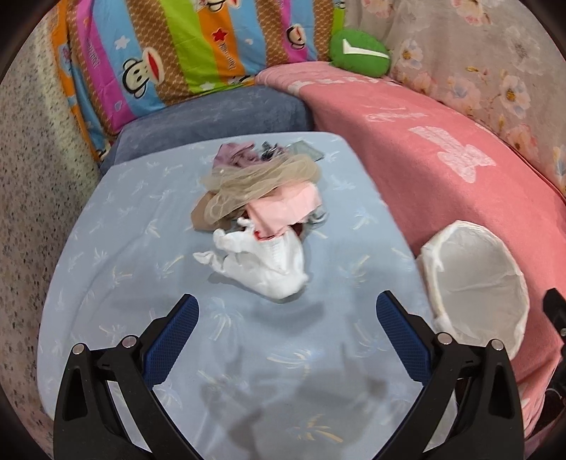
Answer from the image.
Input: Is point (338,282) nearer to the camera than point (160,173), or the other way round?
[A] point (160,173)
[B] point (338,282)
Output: [B] point (338,282)
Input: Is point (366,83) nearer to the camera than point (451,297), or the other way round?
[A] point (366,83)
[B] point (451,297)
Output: [B] point (451,297)
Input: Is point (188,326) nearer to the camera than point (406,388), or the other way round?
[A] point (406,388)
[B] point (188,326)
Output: [B] point (188,326)
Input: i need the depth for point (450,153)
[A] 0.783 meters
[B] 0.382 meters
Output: [B] 0.382 meters
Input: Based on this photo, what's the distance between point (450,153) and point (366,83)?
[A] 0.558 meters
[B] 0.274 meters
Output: [A] 0.558 meters
